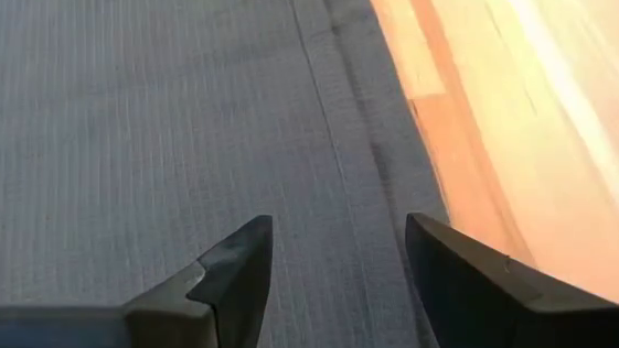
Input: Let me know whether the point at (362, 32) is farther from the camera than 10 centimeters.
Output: yep
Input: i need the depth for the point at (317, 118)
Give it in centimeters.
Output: 14.5
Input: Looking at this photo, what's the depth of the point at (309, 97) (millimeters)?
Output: 149
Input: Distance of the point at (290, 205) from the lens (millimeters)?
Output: 134
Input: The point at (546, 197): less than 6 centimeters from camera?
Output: nope
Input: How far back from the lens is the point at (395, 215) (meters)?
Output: 0.130
